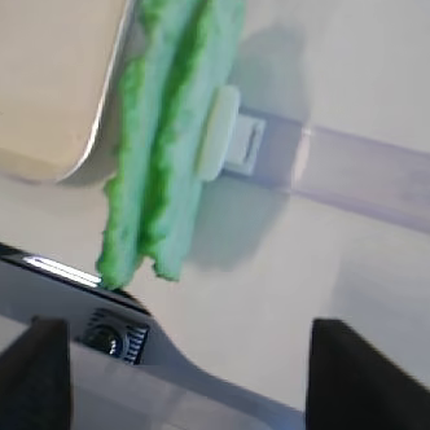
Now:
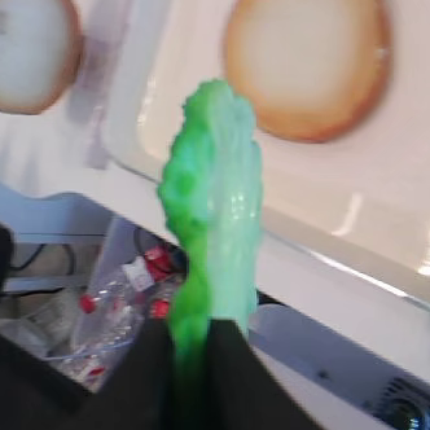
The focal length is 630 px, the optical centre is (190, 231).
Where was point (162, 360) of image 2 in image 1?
on the gripper
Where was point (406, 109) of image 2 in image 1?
[0, 2]
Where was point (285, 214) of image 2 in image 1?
out of view
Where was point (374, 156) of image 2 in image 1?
out of view
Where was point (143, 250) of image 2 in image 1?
out of view
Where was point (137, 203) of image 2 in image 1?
out of view
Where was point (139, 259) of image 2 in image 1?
out of view
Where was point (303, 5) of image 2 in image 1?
out of view
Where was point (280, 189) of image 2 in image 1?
out of view
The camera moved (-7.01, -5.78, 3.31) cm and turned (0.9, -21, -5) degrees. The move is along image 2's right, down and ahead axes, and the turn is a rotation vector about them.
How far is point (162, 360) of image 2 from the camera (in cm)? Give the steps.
In image 1: it moves with the camera, so can't triangulate
Depth ≈ 9.9 cm
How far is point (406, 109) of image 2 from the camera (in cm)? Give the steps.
In image 1: (0, 2)
Lens distortion: small
Corrected for the turn = (0, 2) rotated by (-0.9, 21, 5) degrees = (256, 16)
Parallax in x = 256 - 406 = -150 px
Pixels from centre = 256 - 190 = 66 px
Depth = (focal length × move right - pixels from centre × move ahead) / parallax = (630 × (-7.01) - 66 × 3.31) / (-150) = (-4416.3 - 218.46) / (-150) = -4634.76 / (-150) = 30.9 cm
